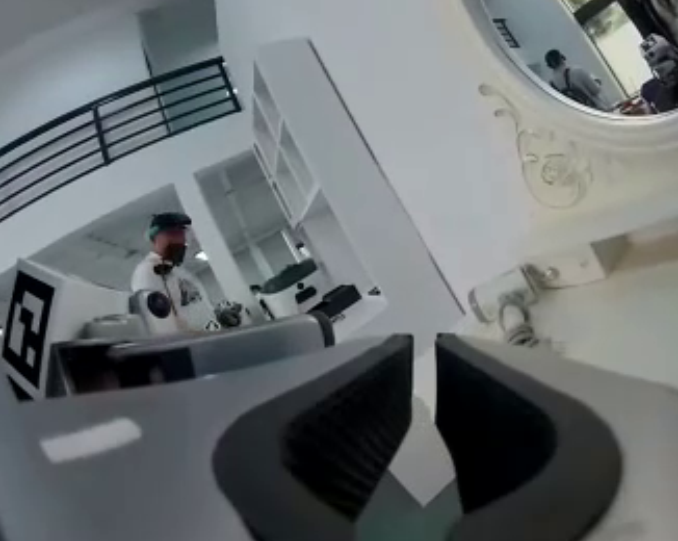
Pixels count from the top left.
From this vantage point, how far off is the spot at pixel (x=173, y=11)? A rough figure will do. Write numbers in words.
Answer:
Nine feet.
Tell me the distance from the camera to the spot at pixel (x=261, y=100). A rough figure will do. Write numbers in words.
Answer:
Four feet.
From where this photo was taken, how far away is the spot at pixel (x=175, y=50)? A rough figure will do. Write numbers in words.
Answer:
Ten feet.
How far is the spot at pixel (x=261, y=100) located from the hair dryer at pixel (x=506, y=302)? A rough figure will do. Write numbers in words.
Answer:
Four feet.
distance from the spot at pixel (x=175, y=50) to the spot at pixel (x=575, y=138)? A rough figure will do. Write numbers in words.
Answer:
Fourteen feet.
